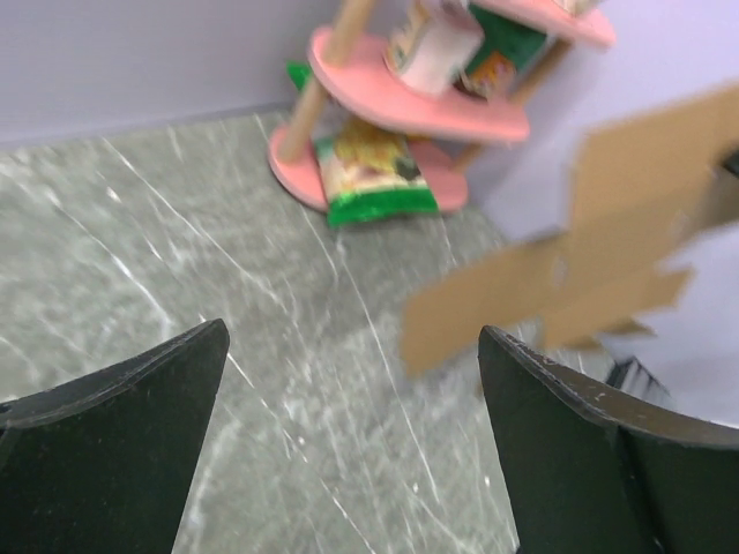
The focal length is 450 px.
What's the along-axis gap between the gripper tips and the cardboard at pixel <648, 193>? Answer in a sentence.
Depth-wise, along the approach, the cardboard at pixel <648, 193> lies in front of the fingers by 0.156 metres.
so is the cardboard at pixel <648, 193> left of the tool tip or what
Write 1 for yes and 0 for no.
0
